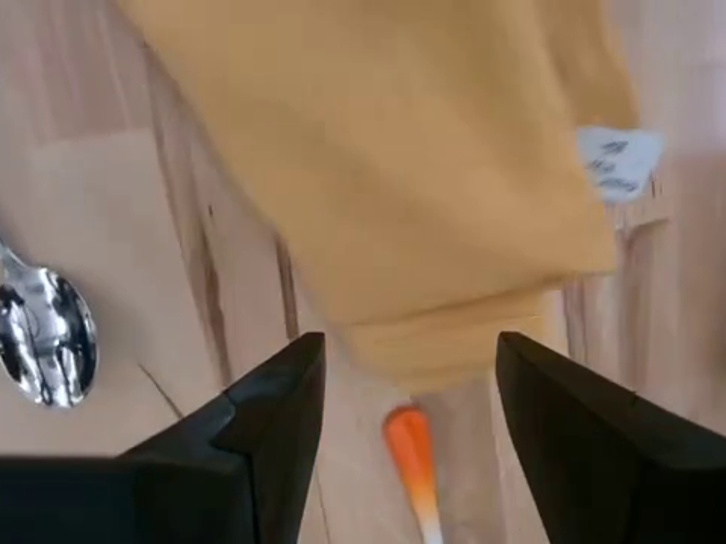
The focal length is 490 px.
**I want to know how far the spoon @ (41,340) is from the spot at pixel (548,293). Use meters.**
~0.234 meters

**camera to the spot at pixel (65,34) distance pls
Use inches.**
Looks like 7.0 inches.

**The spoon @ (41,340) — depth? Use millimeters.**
That's 179 millimeters.

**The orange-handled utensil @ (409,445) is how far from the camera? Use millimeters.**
Its depth is about 249 millimeters.

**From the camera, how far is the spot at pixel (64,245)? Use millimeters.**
Maybe 190 millimeters.

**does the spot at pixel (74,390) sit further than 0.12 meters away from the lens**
Yes.

